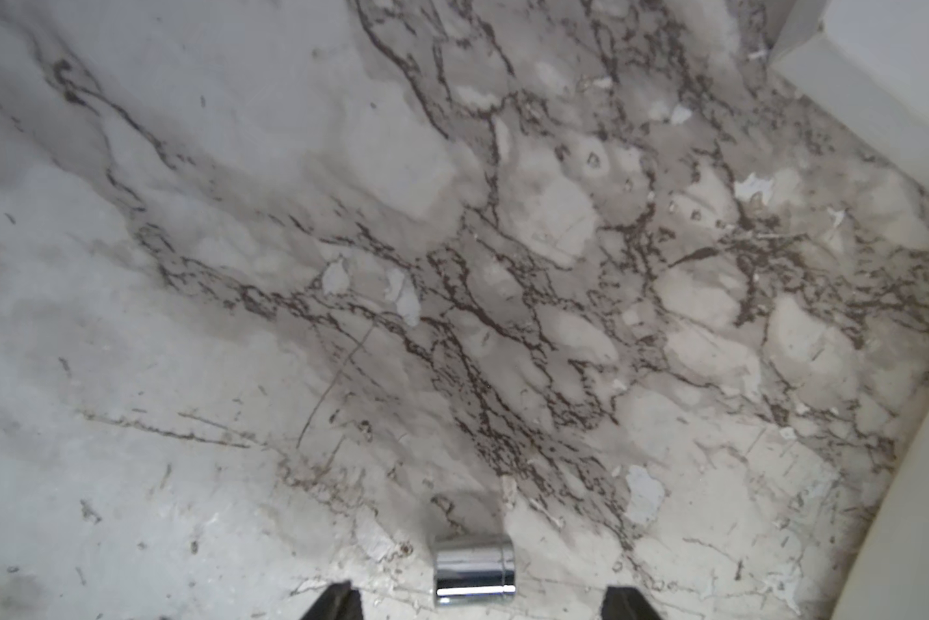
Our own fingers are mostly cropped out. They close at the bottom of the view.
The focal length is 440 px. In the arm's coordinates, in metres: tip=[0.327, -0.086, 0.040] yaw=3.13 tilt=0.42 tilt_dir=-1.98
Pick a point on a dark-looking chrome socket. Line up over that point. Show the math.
Dark-looking chrome socket: at (476, 574)
Going straight down, the gripper lands at: (468, 562)
Gap right in the picture ~ 0.002 m
Gap up in the picture ~ -0.003 m
Picture right, in the arm's axes = (cos(yaw), sin(yaw)) = (cos(3.13), sin(3.13)) = (-1.000, 0.012)
Picture up, in the arm's axes = (-sin(yaw), cos(yaw)) = (-0.012, -1.000)
Move = gap right * picture right + gap up * picture up = 0.002 * (-1.000, 0.012) + (-0.003) * (-0.012, -1.000) = (-0.002, 0.003) m
Target = tip + move = (0.327, -0.086) + (-0.002, 0.003) = (0.325, -0.083) m
Length of the move = sqrt((-0.002)**2 + 0.003**2) = 0.004 m
Lined up before the move (within 0.02 m)? 0.004 < 0.02, so yes
